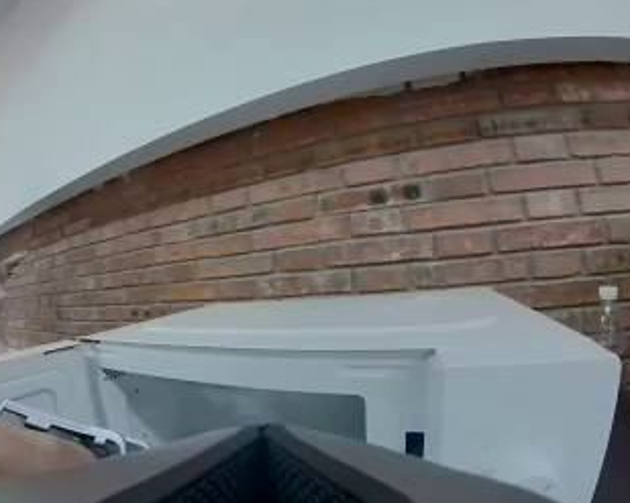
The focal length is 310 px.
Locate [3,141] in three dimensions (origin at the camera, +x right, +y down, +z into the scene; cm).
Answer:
(-151.5, -60.0, 104.1)

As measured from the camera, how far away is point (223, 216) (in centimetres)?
77.2

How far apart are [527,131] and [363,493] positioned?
2.341 ft

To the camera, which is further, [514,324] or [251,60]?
[251,60]

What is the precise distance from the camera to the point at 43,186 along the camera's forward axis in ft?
2.880

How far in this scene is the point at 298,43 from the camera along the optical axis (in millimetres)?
568

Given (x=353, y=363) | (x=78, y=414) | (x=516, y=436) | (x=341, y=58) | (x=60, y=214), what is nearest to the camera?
(x=516, y=436)

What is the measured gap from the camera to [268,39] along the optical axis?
0.588 m

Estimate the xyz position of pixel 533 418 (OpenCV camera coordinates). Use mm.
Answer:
(115, 82, 131)

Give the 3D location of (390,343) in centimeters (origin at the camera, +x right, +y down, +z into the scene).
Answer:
(5.0, 5.9, 19.6)

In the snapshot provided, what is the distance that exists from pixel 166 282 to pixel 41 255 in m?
0.870

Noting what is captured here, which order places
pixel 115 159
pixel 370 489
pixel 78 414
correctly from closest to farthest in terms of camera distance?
pixel 370 489, pixel 78 414, pixel 115 159

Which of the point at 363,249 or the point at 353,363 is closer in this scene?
the point at 353,363

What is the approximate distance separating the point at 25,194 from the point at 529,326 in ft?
5.091

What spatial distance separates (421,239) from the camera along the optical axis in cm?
62.5

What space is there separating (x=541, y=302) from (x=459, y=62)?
19.04 inches

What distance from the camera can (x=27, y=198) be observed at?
930mm

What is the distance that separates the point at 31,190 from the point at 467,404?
1463 millimetres

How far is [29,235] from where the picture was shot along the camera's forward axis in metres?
1.148

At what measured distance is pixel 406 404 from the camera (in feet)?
0.585

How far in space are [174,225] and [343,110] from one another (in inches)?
21.51

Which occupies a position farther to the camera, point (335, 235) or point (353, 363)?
point (335, 235)

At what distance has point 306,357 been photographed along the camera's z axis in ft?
0.649
